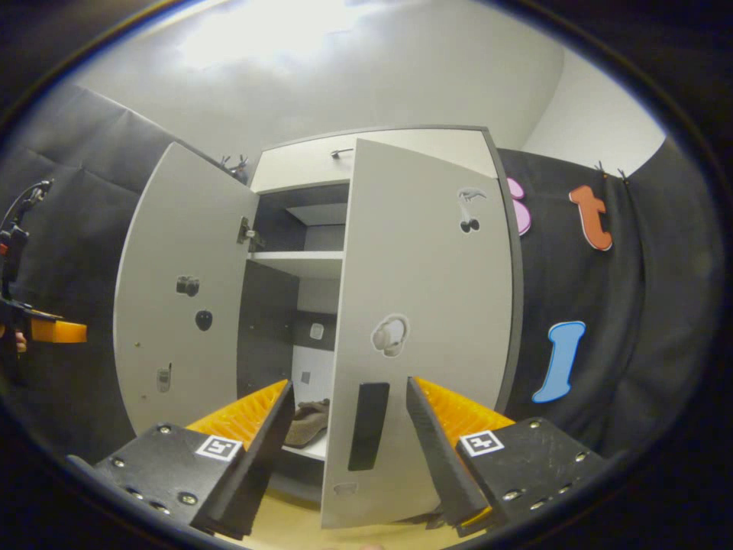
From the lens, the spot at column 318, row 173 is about 45.4 centimeters away.
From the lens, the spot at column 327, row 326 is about 68.7 centimeters away.
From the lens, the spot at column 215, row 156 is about 141.0 centimeters away.
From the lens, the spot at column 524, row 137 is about 177.8 centimeters away.
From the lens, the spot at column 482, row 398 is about 29.3 centimeters away.
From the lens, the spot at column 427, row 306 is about 28.9 centimeters away.
